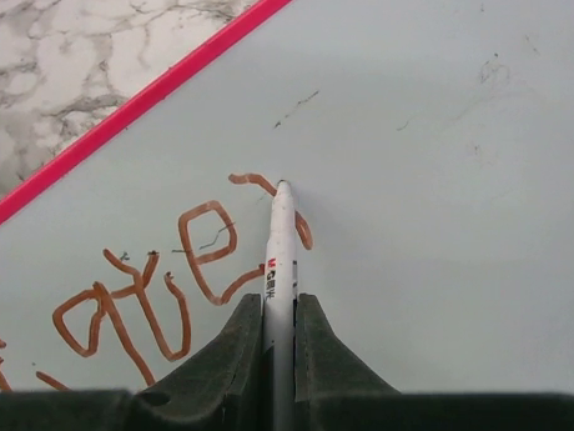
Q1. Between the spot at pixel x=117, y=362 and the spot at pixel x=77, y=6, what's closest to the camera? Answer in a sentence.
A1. Between the spot at pixel x=117, y=362 and the spot at pixel x=77, y=6, the one closer to the camera is the spot at pixel x=117, y=362.

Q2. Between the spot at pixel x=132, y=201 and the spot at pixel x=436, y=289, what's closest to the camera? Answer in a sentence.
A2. Between the spot at pixel x=132, y=201 and the spot at pixel x=436, y=289, the one closer to the camera is the spot at pixel x=132, y=201.

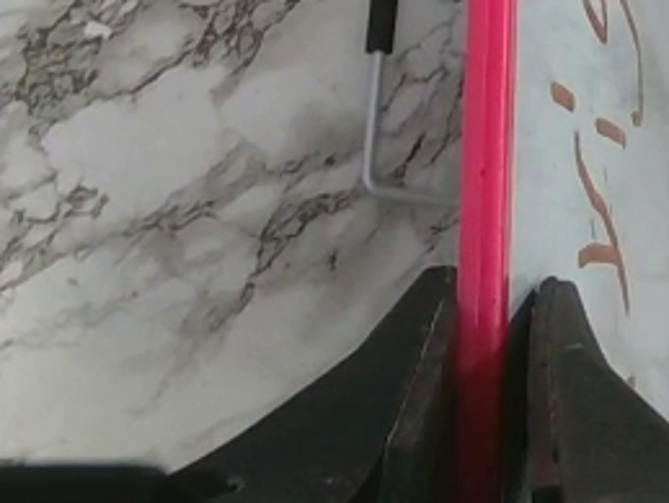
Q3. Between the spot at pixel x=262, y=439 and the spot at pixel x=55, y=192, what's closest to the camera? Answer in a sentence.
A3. Between the spot at pixel x=262, y=439 and the spot at pixel x=55, y=192, the one closer to the camera is the spot at pixel x=262, y=439.

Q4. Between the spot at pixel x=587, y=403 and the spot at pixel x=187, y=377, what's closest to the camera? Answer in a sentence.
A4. Between the spot at pixel x=587, y=403 and the spot at pixel x=187, y=377, the one closer to the camera is the spot at pixel x=587, y=403.

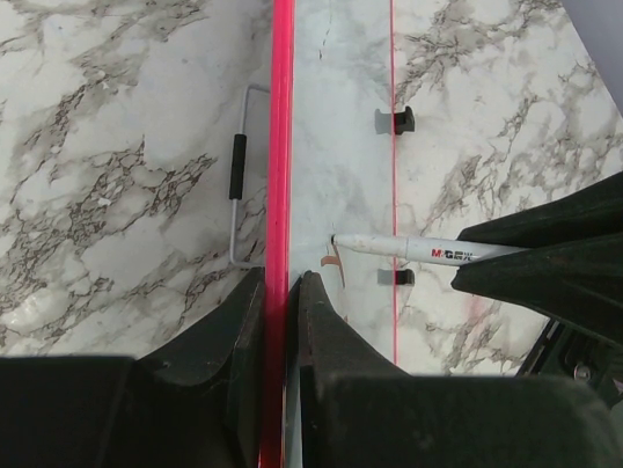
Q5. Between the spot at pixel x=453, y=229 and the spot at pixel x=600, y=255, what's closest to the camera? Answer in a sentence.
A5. Between the spot at pixel x=453, y=229 and the spot at pixel x=600, y=255, the one closer to the camera is the spot at pixel x=600, y=255.

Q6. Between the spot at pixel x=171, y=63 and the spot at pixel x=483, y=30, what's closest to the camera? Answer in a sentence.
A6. Between the spot at pixel x=171, y=63 and the spot at pixel x=483, y=30, the one closer to the camera is the spot at pixel x=171, y=63.

